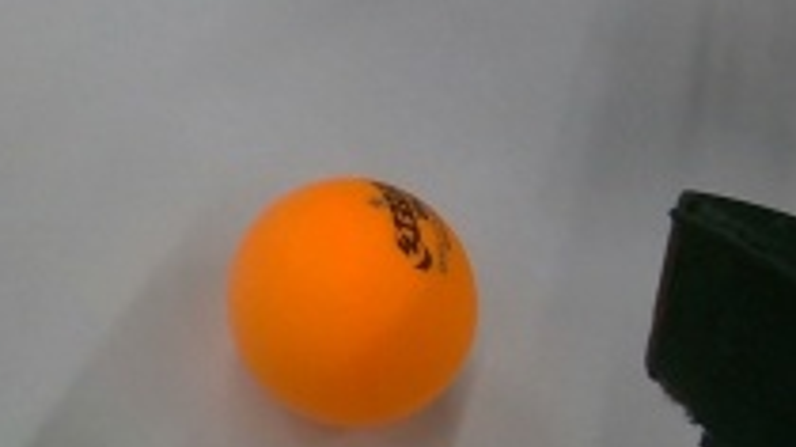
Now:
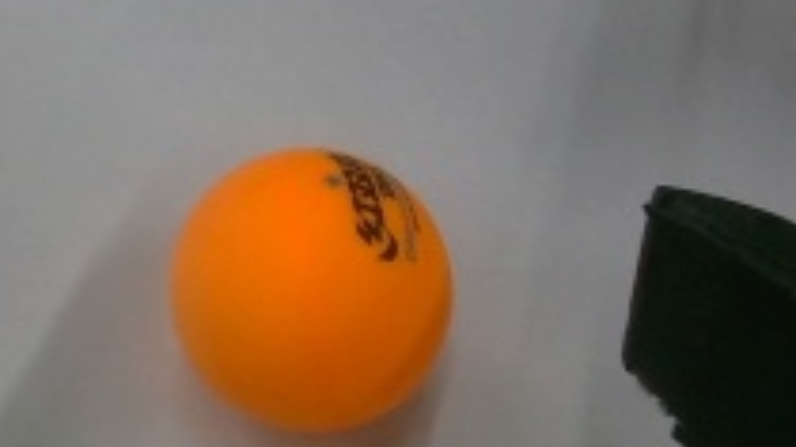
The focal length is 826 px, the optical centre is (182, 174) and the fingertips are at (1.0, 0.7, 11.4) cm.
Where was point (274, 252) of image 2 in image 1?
[325, 260]
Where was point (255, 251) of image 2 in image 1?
[308, 259]
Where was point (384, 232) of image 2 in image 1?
[420, 247]
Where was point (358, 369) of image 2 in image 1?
[395, 364]
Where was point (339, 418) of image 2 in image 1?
[377, 412]
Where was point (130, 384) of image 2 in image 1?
[181, 386]
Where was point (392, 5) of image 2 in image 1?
[419, 65]
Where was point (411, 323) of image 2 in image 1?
[442, 326]
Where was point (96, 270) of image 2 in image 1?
[151, 285]
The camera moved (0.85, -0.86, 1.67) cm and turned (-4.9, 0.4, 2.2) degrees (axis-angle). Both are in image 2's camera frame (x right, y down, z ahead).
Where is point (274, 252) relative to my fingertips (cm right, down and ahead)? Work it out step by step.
In image 1: (325, 260)
Lens distortion: small
Without the rotation = (325, 260) rotated by (4.9, -0.4, -2.2) degrees = (320, 184)
Shift in y = 184 − 252 = -68 px
Pixels from centre = 184 − 174 = 10 px
Depth = (focal length × move down − pixels from centre × move ahead) / shift = (826 × (-0.86) − 10 × 1.67) / (-68) = (-710.36 − 16.7) / (-68) = -727.06 / (-68) = 10.7 cm
Right of the camera = (x − centre x) × depth / focal length = (274 − 182) × 10.7 / 826 = 1.2 cm
Down from the camera = (y − centre y) × depth / focal length = (252 − 174) × 10.7 / 826 = 1.0 cm
From the fingertips = (right, down, depth) − fingertips = (1.2, 1.0, 10.7) − (1.0, 0.7, 11.4) = (0.2, 0.3, -0.7) cm
Between the fingers? yes
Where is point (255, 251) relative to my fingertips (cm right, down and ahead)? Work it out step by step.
In image 1: (308, 259)
Lens distortion: small
Without the rotation = (308, 259) rotated by (4.9, -0.4, -2.2) degrees = (303, 183)
Shift in y = 183 − 251 = -68 px
Pixels from centre = 183 − 174 = 9 px
Depth = (focal length × move down − pixels from centre × move ahead) / shift = (826 × (-0.86) − 9 × 1.67) / (-68) = (-710.36 − 15.03) / (-68) = -725.39 / (-68) = 10.7 cm
Right of the camera = (x − centre x) × depth / focal length = (255 − 182) × 10.7 / 826 = 0.9 cm
Down from the camera = (y − centre y) × depth / focal length = (251 − 174) × 10.7 / 826 = 1.0 cm
From the fingertips = (right, down, depth) − fingertips = (0.9, 1.0, 10.7) − (1.0, 0.7, 11.4) = (-0.1, 0.3, -0.7) cm
Between the fingers? yes
